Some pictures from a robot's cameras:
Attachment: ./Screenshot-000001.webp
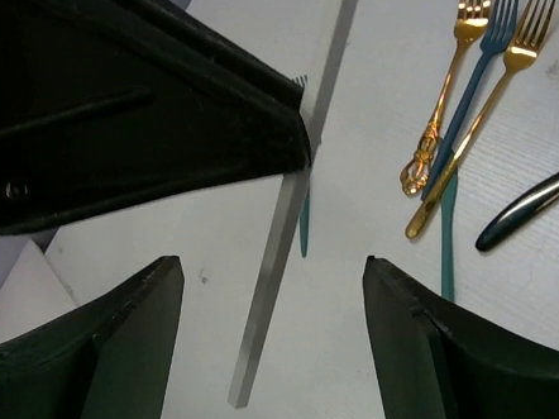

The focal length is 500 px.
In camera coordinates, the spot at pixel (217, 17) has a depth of 62 cm.
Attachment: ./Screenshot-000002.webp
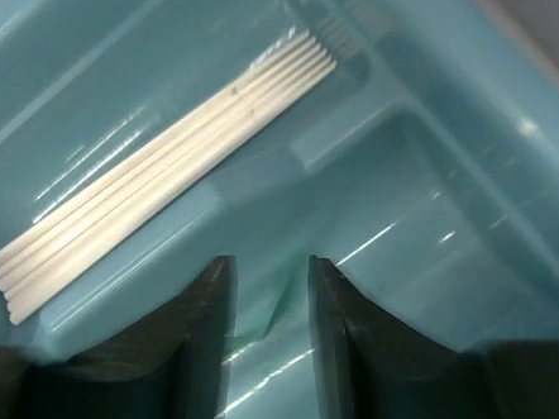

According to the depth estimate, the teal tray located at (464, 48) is 16 cm from the camera.
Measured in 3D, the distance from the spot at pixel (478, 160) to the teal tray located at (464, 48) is 4 cm.
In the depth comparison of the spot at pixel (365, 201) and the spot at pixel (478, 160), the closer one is the spot at pixel (478, 160).
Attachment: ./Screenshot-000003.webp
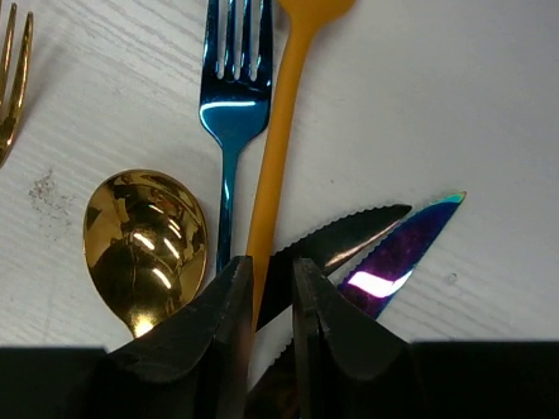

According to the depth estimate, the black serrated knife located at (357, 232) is 17 cm from the camera.
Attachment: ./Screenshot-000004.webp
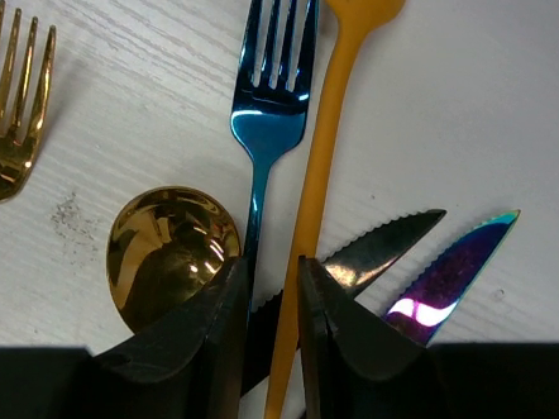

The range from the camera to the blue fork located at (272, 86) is 15 cm.
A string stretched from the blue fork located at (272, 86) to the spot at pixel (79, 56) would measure 6 cm.
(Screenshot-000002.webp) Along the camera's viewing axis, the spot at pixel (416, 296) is 22 cm out.
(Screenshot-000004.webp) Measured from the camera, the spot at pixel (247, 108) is 16 cm away.
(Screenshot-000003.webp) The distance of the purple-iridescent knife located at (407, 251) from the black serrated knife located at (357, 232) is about 2 cm.
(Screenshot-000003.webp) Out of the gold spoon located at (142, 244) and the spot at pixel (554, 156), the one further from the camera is the spot at pixel (554, 156).
